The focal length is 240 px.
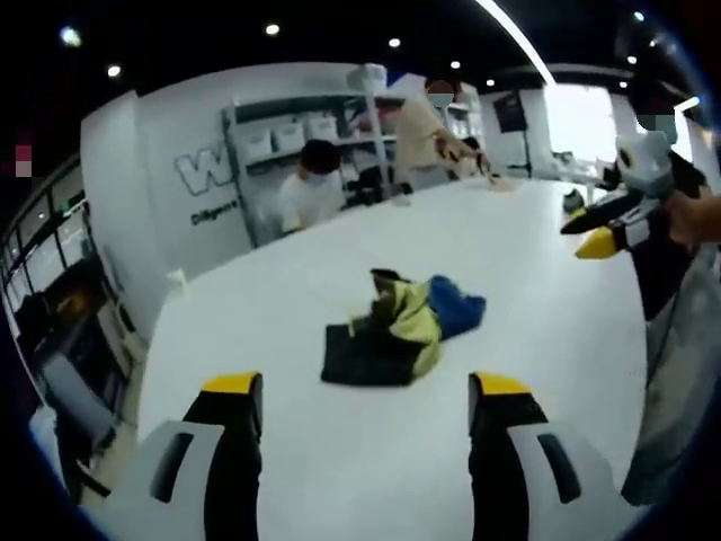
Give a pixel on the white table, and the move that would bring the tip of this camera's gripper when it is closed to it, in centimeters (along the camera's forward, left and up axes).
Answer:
[541,271], offset (23.7, -32.7, 5.0)

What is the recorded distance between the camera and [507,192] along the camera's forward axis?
85.2 centimetres

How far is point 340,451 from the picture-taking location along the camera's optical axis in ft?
0.500

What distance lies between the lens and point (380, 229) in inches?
20.25

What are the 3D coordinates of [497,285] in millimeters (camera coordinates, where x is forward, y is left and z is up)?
(332, -202, -23)

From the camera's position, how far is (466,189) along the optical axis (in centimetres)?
84.1

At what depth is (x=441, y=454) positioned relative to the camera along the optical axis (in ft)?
0.474

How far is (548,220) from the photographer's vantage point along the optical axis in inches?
23.37

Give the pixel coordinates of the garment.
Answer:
(400, 329)

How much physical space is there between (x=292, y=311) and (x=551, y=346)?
333 mm

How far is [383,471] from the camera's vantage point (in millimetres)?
137

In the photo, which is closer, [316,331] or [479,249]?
[316,331]

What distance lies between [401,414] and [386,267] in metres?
0.235

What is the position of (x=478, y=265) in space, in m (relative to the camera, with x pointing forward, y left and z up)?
(0.380, -0.191, 0.010)

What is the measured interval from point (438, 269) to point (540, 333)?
18.6cm

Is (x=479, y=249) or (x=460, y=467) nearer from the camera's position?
(x=460, y=467)

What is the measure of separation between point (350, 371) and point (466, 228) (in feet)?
1.423

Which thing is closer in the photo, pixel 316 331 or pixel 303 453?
pixel 303 453

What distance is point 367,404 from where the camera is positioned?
19.1 centimetres
